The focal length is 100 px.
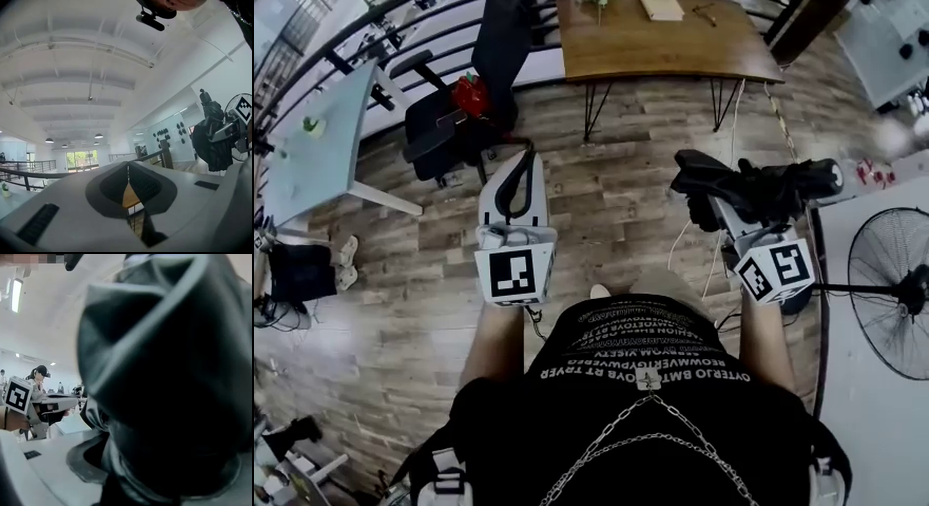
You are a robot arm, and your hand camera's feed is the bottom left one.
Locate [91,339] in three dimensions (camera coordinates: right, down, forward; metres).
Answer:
(-0.031, -0.034, 0.085)

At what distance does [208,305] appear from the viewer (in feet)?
0.154

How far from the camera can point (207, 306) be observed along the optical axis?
48 mm

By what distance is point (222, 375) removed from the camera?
5.2cm

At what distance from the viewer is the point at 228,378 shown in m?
0.050

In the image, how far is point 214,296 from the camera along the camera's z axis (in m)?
0.043

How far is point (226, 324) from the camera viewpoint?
0.044 m

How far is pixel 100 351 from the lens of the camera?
0.084 metres

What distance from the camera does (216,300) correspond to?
0.043 metres

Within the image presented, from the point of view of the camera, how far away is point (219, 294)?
0.041m
